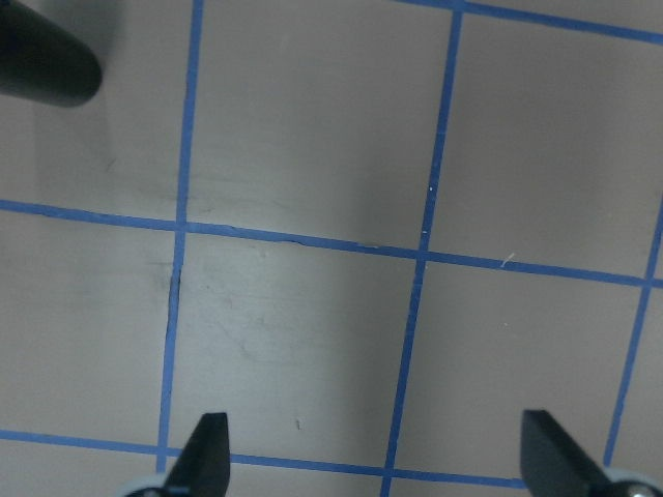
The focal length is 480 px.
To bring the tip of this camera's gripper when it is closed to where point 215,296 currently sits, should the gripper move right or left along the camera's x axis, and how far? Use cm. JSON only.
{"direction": "left", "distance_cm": 13.2}

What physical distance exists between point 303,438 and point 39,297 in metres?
0.30

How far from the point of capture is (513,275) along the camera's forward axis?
0.49 metres

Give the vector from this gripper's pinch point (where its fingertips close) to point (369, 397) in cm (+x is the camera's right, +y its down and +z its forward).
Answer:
(2.3, 9.8, 34.1)

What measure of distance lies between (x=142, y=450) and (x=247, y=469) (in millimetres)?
110

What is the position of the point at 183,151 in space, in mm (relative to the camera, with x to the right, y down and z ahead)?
(-146, -92, 460)

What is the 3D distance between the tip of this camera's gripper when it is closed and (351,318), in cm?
32.9

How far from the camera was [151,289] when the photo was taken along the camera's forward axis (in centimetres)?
47.6

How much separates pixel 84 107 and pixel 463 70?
362 mm

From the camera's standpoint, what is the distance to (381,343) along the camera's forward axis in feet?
1.62

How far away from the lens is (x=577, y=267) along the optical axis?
1.615 ft

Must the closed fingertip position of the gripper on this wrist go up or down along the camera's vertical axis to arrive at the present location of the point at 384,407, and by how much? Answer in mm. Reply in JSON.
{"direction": "down", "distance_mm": 110}

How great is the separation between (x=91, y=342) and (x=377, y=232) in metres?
0.31

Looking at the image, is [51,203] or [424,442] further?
[424,442]

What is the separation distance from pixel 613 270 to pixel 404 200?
9.10 inches

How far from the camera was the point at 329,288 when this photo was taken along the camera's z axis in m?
0.48

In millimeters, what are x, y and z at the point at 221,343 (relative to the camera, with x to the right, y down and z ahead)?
(-117, 97, 486)

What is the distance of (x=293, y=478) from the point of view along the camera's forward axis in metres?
0.51

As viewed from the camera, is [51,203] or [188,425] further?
[188,425]

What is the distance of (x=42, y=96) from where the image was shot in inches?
14.87

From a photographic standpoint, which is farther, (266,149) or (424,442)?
(424,442)

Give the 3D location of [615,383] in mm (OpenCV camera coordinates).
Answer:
(299, 146, 511)

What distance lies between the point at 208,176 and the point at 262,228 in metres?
0.07

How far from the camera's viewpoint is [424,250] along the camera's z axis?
48.3 centimetres

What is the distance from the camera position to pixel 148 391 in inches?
19.28
